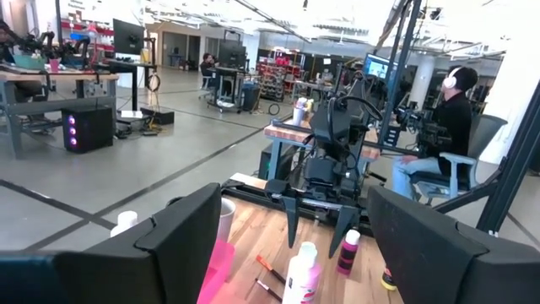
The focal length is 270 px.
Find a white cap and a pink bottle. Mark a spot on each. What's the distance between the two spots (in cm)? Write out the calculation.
White cap: pixel (353, 241), depth ~ 59.9 cm
Pink bottle: pixel (305, 268), depth ~ 41.8 cm
Gap across the image ~ 12.9 cm
Depth gap = 59.9 - 41.8 = 18.1 cm
Total distance = sqrt(gap across the image**2 + depth gap**2) = sqrt(12.9**2 + 18.1**2) = 22.2 cm
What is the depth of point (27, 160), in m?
2.86
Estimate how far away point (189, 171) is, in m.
3.19
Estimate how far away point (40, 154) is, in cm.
303.3
